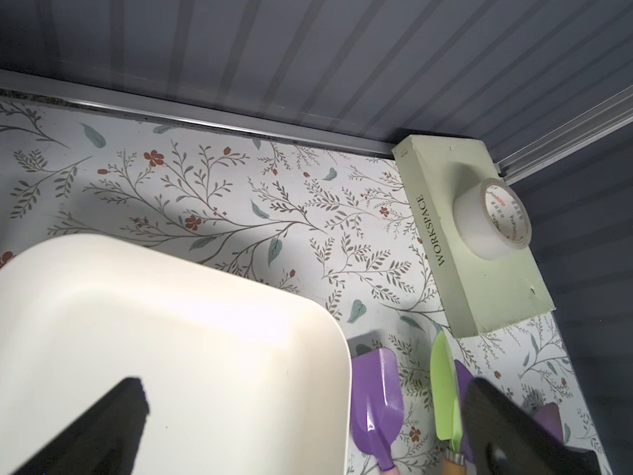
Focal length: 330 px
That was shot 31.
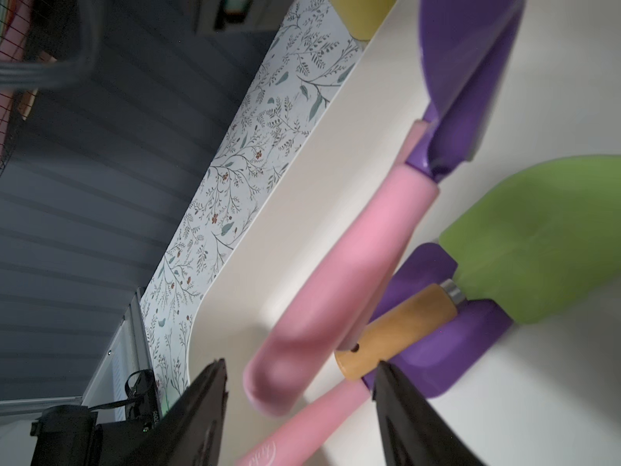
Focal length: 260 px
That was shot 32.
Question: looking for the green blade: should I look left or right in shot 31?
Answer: Right.

